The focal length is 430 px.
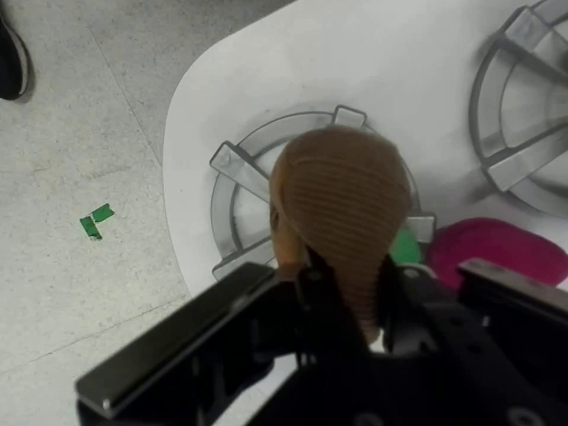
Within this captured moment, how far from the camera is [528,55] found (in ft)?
0.759

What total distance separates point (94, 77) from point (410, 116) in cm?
65.5

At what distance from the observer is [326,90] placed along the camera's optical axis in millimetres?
268

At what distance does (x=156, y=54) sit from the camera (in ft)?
2.379

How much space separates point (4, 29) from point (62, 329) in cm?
57.3

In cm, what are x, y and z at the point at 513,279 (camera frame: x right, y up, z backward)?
(6.5, -1.9, -12.7)

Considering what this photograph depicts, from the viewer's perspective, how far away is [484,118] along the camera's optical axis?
9.94 inches

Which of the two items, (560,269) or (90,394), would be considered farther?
(560,269)

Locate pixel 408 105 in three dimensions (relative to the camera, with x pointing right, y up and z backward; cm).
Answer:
(7.5, 6.5, -26.4)

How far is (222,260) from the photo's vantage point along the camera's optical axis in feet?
0.974

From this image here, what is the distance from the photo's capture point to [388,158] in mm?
150

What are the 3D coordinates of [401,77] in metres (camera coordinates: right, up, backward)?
(0.070, 0.081, -0.262)

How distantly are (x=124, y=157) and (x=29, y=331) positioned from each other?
0.438 metres

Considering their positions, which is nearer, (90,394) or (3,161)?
(90,394)

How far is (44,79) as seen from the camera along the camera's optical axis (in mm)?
760

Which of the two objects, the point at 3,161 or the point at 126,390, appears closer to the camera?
the point at 126,390

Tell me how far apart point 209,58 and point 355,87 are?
0.307 ft

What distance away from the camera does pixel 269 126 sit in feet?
0.875

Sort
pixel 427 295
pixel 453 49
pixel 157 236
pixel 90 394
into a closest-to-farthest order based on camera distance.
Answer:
pixel 90 394 → pixel 427 295 → pixel 453 49 → pixel 157 236

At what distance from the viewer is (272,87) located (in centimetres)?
27.2

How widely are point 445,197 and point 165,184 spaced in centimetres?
18.4

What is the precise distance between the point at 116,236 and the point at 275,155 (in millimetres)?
628

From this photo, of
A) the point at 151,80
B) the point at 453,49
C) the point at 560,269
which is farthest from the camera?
the point at 151,80
